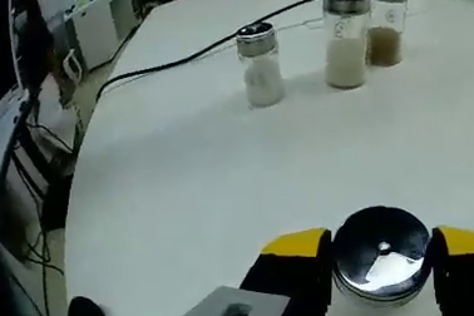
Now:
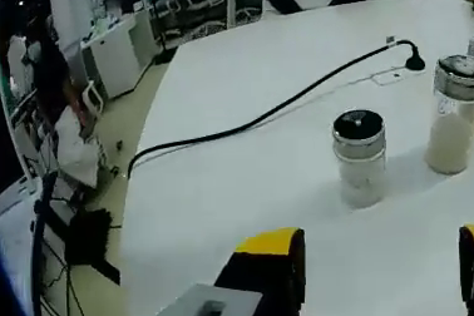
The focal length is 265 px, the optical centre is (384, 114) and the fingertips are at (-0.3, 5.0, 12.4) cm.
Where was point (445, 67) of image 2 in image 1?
out of view
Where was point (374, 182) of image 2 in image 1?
[268, 80]
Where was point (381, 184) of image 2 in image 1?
[278, 87]
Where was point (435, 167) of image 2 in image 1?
[330, 82]
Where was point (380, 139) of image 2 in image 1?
[270, 38]
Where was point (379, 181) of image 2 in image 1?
[275, 83]
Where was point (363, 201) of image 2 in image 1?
[261, 100]
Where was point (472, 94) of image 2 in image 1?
[353, 7]
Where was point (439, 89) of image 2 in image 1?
[325, 9]
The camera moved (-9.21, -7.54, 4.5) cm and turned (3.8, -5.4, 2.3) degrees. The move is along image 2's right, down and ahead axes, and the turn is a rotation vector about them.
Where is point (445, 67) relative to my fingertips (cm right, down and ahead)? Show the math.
In image 1: out of view, so can't triangulate
Depth by eye ~ 23.2 cm
Right of the camera ~ 5.5 cm
Down from the camera ~ -4.3 cm
From the fingertips = (right, down, depth) - fingertips = (5.5, -4.3, 23.2) - (-0.3, 5.0, 12.4) = (5.8, -9.3, 10.8) cm
Is that point where the fingertips would close? no
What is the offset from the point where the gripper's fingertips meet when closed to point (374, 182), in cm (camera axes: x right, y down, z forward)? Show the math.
In image 1: (268, 80)
Lens distortion: small
With the camera's turn undone = (268, 80) rotated by (-3.8, 5.4, -2.3) degrees = (296, 103)
Disparity in y = 103 - 182 = -79 px
Pixels from centre = 103 - 114 = -11 px
Depth = (focal length * move down - pixels from centre * move ahead) / disparity = (265 * (-7.54) - (-11) * 4.5) / (-79) = (-1998.1 - (-49.5)) / (-79) = -1948.6 / (-79) = 24.7 cm
Right of the camera ~ -1.0 cm
Down from the camera ~ 6.5 cm
From the fingertips = (right, down, depth) - fingertips = (-1.0, 6.5, 24.7) - (-0.3, 5.0, 12.4) = (-0.7, 1.5, 12.3) cm
Is that point where the fingertips would close? no
